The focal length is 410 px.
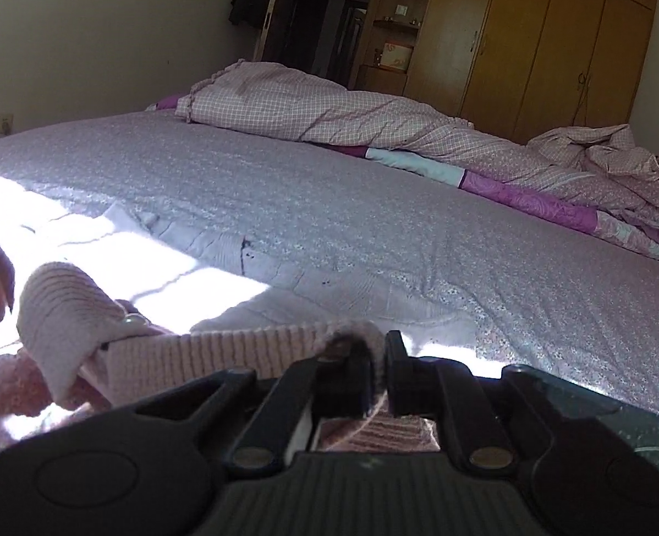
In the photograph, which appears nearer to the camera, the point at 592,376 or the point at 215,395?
the point at 215,395

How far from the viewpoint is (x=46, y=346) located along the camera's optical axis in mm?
125

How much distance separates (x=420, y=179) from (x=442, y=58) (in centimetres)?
182.0

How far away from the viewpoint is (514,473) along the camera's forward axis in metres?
0.053

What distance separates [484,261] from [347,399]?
587 mm

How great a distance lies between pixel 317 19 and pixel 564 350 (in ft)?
12.262

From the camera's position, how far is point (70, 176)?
0.565 metres

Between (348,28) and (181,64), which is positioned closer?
(181,64)

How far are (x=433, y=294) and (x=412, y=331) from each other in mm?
100

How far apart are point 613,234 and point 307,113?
3.054 feet

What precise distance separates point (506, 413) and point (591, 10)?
3.011 m

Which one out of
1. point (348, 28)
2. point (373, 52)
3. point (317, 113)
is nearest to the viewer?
point (317, 113)

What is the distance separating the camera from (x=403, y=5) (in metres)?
2.663

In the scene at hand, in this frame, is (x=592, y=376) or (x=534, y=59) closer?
(x=592, y=376)

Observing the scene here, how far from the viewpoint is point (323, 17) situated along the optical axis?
326.2 cm

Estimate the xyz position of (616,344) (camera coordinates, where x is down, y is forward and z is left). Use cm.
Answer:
(11.3, 45.7, -39.0)

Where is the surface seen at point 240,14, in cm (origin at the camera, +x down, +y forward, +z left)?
(-182.7, 254.2, 70.2)

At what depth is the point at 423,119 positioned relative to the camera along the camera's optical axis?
1073mm

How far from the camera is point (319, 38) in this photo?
3.351 m

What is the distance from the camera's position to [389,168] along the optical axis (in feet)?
3.548

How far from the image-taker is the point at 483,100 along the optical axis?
2390 millimetres

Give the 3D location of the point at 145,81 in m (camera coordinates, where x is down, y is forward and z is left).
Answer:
(-1.109, 2.143, 1.155)

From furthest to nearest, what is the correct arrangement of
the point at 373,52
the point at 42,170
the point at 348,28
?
the point at 348,28 → the point at 373,52 → the point at 42,170
